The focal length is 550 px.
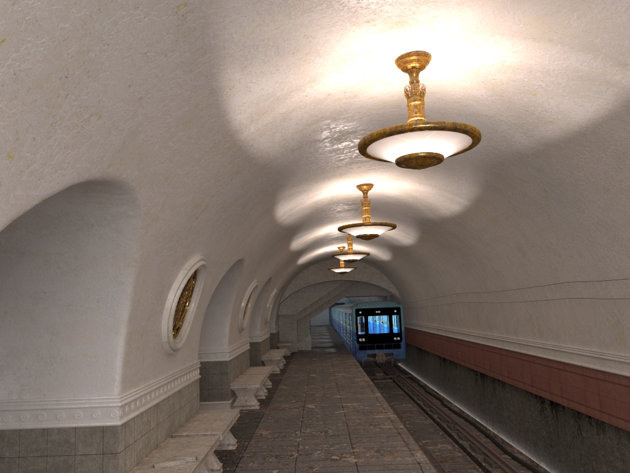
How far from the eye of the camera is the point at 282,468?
22.1 feet

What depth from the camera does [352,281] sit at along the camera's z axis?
25197 mm

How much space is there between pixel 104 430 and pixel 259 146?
303cm

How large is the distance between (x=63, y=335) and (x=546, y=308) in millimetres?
7160

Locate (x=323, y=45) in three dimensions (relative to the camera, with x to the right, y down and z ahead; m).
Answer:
(0.06, -1.42, 4.07)

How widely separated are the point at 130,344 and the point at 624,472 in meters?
6.35

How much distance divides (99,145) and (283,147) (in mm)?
2992

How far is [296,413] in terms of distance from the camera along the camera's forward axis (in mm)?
10213

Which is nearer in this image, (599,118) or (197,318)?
(599,118)

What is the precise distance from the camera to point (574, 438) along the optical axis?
8.40m

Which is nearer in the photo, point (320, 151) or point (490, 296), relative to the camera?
point (320, 151)

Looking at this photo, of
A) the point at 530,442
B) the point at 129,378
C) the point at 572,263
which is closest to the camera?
the point at 129,378

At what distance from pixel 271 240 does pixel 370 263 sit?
12.3 m

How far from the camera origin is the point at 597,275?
22.8 feet

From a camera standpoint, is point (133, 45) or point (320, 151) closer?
point (133, 45)

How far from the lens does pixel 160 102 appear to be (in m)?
3.42

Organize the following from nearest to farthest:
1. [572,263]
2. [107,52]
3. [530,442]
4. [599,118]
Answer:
1. [107,52]
2. [599,118]
3. [572,263]
4. [530,442]

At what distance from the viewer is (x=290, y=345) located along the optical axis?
75.5 ft

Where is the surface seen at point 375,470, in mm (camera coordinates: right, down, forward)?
(721, 2784, 6489)

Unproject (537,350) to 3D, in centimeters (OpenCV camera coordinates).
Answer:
(383, 196, 940)

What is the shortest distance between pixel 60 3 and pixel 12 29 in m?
0.23

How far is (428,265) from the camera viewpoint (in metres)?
15.2

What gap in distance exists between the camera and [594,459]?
7788 mm
